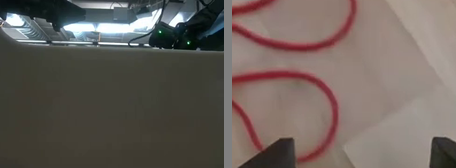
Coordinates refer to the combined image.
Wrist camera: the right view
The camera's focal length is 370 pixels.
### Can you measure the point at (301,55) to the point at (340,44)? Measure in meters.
Roughly 0.016 meters.

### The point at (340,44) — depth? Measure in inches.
That's 6.0 inches.

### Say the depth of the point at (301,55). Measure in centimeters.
I'd say 15.0 centimeters.

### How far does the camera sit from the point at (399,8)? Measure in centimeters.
The camera is 15.7 centimeters from the point at (399,8).

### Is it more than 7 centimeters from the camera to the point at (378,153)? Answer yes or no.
yes

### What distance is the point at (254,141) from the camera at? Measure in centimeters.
Estimated at 14.0 centimeters.

